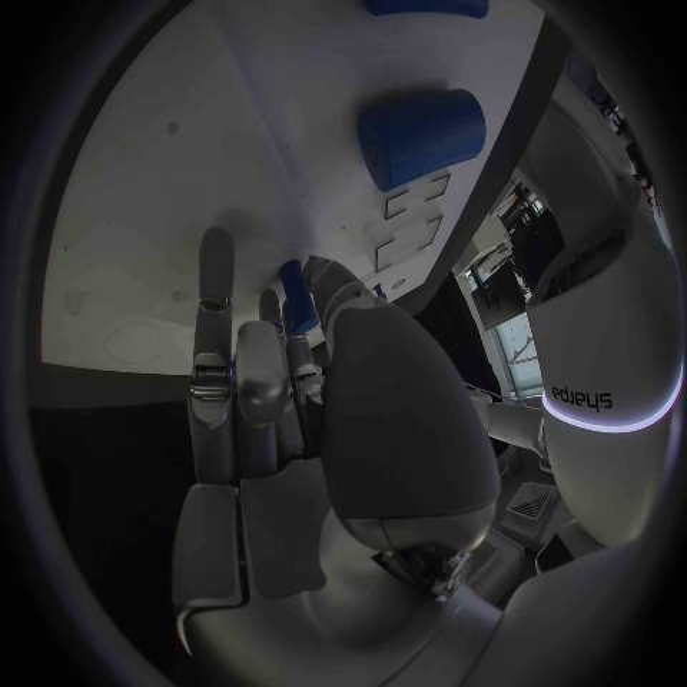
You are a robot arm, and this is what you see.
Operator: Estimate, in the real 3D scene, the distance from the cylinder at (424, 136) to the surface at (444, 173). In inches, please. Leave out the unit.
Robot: 3.1
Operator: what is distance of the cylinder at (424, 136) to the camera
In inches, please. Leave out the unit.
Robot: 2.4
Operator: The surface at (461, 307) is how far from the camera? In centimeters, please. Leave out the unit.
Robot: 134.4
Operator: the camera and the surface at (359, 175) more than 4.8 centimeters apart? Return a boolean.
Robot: True
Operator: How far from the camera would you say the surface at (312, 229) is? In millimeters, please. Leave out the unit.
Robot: 107
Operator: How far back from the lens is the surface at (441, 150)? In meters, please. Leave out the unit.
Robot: 0.064
